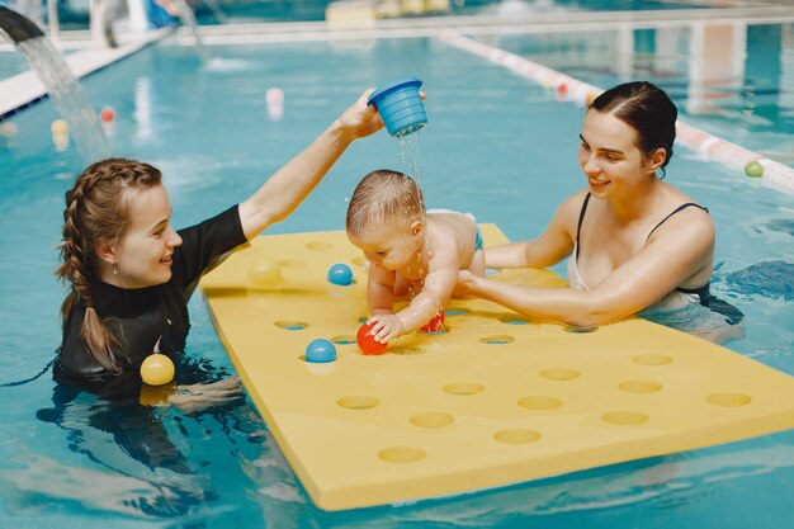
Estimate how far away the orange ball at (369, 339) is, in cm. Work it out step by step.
Opposite edges: (359, 326), (382, 354)
Real span ≈ 10.8 cm
Span in pixels = √((382 - 359)² + (354 - 326)²) = 36 px
Focal length ≈ 1050 px
Depth = focal length × real span / span in pixels = 1050 × 10.8 / 36 = 315.0 cm
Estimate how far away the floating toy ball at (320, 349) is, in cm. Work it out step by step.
Opposite edges: (304, 352), (336, 352)
Real span ≈ 9.7 cm
Span in pixels = 336 - 304 = 32 px
Depth = focal length × real span / span in pixels = 1050 × 9.7 / 32 = 318.3 cm
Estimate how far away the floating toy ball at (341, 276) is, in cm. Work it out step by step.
Opposite edges: (326, 275), (353, 275)
Real span ≈ 10.3 cm
Span in pixels = 353 - 326 = 27 px
Depth = focal length × real span / span in pixels = 1050 × 10.3 / 27 = 400.6 cm
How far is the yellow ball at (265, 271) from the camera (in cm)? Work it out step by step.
Opposite edges: (248, 273), (281, 273)
Real span ≈ 12.9 cm
Span in pixels = 281 - 248 = 33 px
Depth = focal length × real span / span in pixels = 1050 × 12.9 / 33 = 410.5 cm
